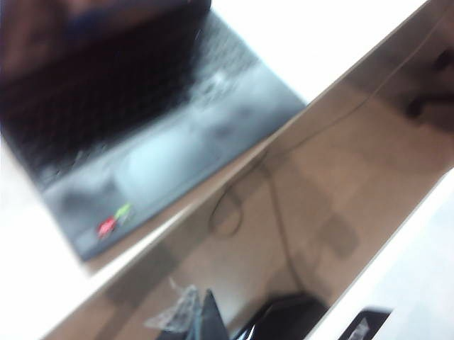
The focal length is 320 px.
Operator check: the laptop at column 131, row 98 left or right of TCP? From what I can see, left.
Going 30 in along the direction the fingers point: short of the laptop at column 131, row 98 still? Nope.
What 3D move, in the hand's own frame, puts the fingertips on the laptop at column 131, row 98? Move 5.1 in left, 1.8 in down and 14.2 in forward.
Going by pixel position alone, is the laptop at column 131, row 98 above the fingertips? Yep.
